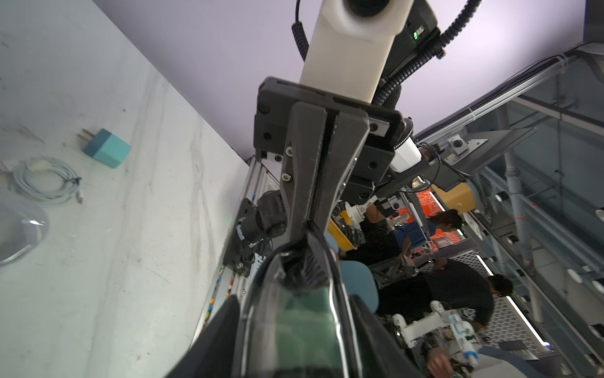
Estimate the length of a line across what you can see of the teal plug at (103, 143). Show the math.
True size ≈ 4.5 cm
Edge pixels: (94, 158), (110, 132)
Size in pixels = √((110 - 94)² + (158 - 132)²) = 31 px
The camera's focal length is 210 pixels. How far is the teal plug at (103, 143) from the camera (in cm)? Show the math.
Depth = focal length · true size / size in pixels = 210 · 4.5 / 31 = 30.5 cm
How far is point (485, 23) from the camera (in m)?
0.549
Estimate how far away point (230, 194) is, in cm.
56.3
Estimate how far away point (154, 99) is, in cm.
49.6
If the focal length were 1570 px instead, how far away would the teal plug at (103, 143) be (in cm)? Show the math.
Depth = focal length · true size / size in pixels = 1570 · 4.5 / 31 = 227.9 cm
